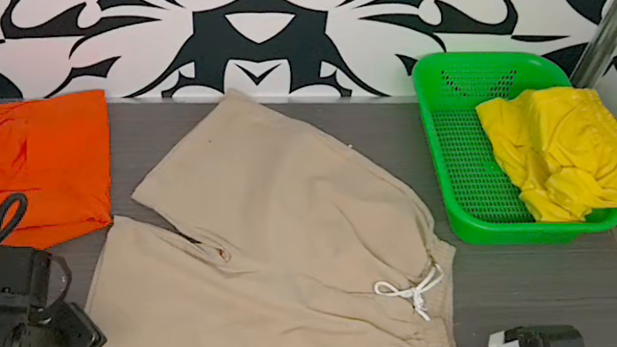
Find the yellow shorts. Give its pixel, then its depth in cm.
(570, 158), 100.5 cm
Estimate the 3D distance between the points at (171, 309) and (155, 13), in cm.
51.7
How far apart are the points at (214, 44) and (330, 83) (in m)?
0.237
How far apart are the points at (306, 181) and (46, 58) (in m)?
0.522
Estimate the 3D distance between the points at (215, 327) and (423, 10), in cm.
64.2
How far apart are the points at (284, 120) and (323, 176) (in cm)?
16.1
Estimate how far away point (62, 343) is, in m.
0.751
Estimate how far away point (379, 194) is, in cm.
111.0
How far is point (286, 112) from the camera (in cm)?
123.7
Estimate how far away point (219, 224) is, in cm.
106.0
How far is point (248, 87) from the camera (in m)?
1.275
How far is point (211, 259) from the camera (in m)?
0.995
